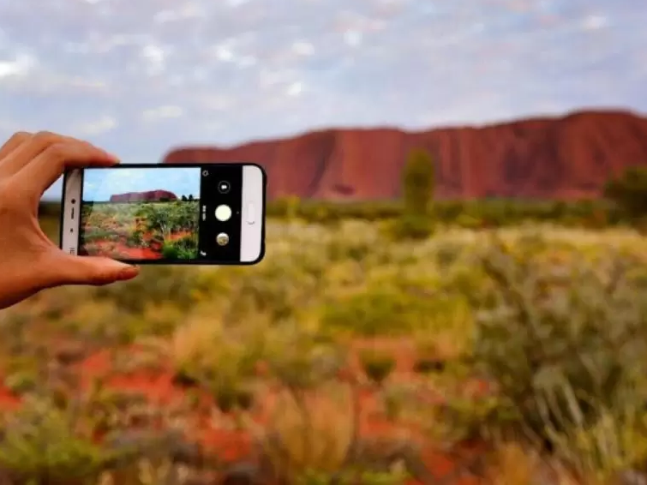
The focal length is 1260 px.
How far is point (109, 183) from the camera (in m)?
0.914
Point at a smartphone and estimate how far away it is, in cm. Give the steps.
Location: (165, 213)
Edge pixels: (62, 211), (264, 213)
Apparent span = sqrt((264 - 62)^2 + (213 - 211)^2) = 202 px
Real span: about 14.7 cm
Depth = focal length * real span / apparent span = 1260 * 14.7 / 202 = 91.7 cm
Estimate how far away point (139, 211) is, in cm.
92.5
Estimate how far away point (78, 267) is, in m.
0.786
